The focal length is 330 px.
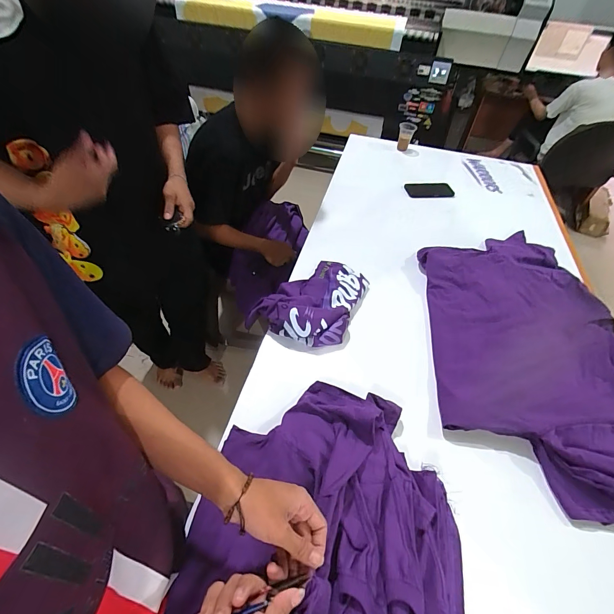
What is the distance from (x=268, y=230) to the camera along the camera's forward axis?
4.474ft

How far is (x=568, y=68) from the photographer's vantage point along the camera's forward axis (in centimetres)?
187.9

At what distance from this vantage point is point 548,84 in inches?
73.56

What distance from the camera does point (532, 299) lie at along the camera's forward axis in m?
0.79

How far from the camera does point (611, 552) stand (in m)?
0.51

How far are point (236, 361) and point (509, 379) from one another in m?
1.18

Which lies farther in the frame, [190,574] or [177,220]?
[177,220]

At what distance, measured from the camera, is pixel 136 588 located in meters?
0.35

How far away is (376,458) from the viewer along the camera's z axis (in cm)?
54.2

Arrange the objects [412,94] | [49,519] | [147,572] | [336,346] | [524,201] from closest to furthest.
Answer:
[49,519] < [147,572] < [336,346] < [524,201] < [412,94]

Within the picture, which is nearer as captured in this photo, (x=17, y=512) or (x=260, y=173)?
(x=17, y=512)

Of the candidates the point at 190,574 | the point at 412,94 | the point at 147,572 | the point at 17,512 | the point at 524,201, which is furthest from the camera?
the point at 412,94

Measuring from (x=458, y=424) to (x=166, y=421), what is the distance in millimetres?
503

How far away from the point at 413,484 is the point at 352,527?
0.376ft

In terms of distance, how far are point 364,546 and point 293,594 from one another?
15.2cm

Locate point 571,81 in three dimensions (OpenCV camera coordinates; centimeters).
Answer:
(130.4, -111.2, 164.2)

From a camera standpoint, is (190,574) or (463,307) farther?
(463,307)

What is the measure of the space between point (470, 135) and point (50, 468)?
2.81 metres

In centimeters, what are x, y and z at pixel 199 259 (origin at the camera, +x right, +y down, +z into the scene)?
(-44.3, -19.3, 136.7)

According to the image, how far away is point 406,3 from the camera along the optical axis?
1.62 meters

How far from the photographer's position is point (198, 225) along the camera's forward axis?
1160mm

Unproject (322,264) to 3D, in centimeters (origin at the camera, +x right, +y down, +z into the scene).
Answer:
(4.1, -11.3, 88.6)

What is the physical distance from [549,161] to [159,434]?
231.9 cm
